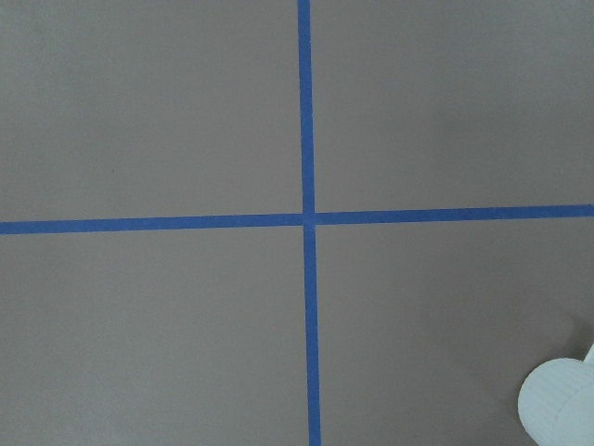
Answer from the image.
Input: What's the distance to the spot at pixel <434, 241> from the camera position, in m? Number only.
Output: 0.354
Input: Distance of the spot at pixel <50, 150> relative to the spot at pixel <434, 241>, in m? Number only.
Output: 0.322
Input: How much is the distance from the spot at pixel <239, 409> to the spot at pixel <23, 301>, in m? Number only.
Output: 0.199
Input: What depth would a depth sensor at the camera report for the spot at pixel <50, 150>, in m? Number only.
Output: 0.350
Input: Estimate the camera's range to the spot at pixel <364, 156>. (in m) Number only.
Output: 0.352
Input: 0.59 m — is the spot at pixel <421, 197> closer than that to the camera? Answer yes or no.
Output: Yes.
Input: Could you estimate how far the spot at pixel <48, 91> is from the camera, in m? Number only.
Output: 0.348
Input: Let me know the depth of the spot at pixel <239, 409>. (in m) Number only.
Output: 0.357
